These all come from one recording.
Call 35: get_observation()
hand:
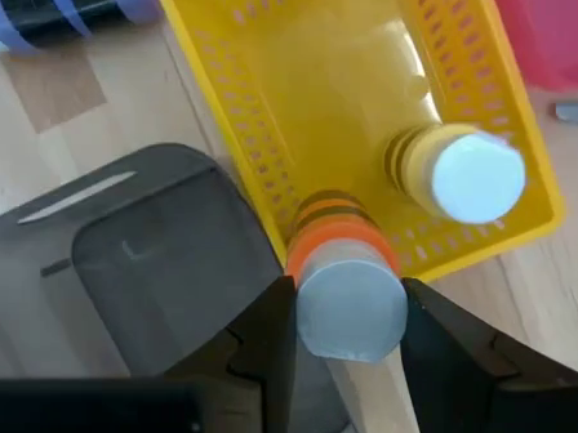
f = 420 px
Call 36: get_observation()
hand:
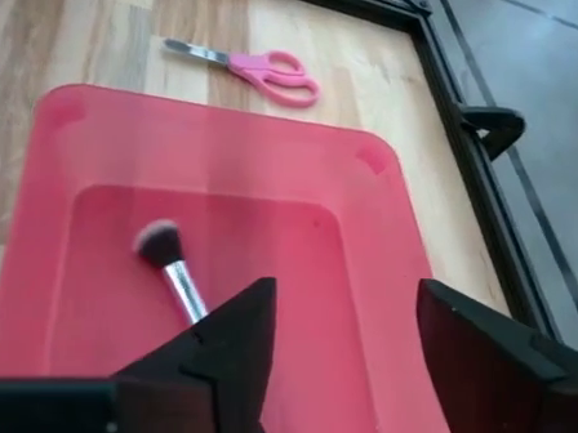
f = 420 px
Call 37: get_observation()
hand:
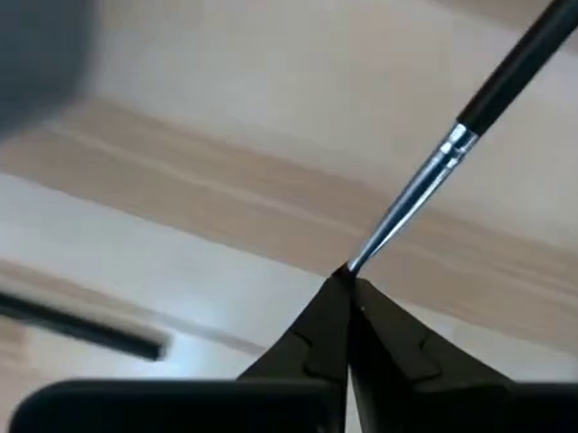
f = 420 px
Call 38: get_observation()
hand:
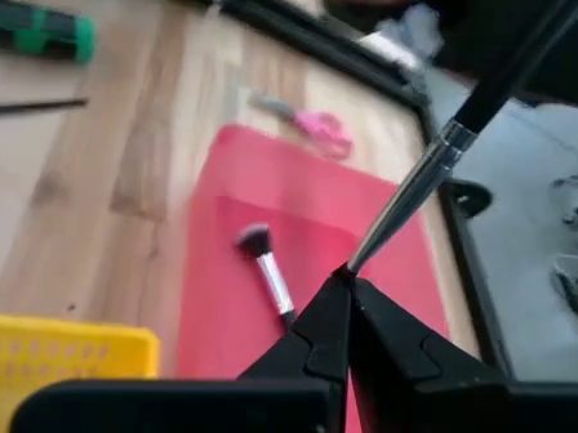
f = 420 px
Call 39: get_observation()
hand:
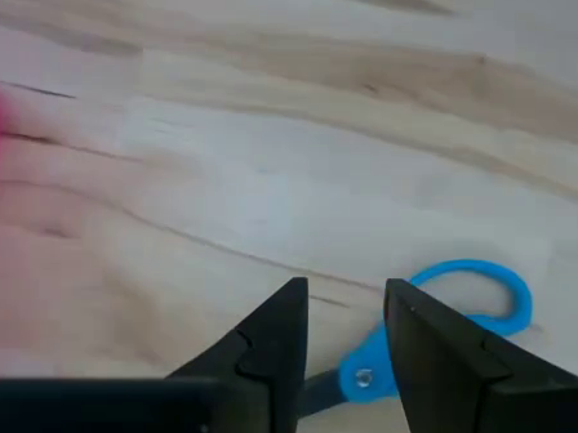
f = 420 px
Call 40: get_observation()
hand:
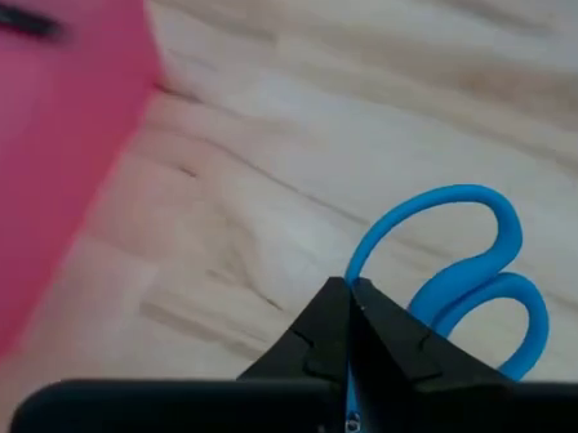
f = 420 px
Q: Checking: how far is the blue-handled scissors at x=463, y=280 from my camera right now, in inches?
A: Approximately 5 inches
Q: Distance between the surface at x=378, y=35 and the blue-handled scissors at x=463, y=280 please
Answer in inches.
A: Approximately 6 inches
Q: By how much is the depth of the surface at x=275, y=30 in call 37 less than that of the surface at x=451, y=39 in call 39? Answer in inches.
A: 3 inches
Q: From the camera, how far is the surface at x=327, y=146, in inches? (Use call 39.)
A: Approximately 7 inches
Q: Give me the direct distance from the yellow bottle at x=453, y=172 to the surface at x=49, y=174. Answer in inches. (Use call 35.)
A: Approximately 9 inches
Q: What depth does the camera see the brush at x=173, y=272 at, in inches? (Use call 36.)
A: Approximately 9 inches
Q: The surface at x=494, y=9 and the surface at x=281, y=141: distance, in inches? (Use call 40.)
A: Approximately 5 inches
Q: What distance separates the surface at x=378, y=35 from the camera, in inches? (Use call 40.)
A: Approximately 8 inches
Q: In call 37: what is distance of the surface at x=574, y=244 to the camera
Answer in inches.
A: Approximately 5 inches
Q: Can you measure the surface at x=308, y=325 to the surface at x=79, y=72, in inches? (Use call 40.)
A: Approximately 8 inches
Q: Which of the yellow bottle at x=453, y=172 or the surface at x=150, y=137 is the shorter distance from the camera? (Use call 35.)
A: The yellow bottle at x=453, y=172
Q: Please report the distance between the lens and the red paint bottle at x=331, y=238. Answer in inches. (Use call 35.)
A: Approximately 5 inches
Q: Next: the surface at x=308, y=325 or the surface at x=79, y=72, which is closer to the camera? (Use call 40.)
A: The surface at x=308, y=325
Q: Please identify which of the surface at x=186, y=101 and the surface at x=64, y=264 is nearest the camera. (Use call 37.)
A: The surface at x=186, y=101
